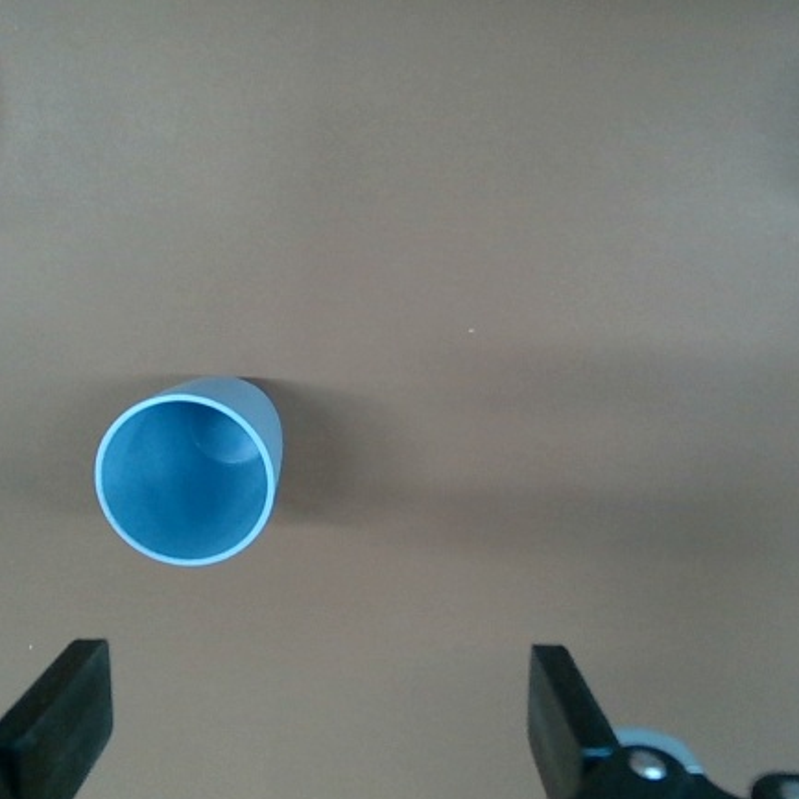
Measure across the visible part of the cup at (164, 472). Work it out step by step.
Physical span ~ 8.1 cm
Opposite edges: (95, 472), (279, 472)
Span in the image = 279 - 95 = 184 px
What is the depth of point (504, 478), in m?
0.422
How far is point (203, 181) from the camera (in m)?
0.385
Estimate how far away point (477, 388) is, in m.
0.409
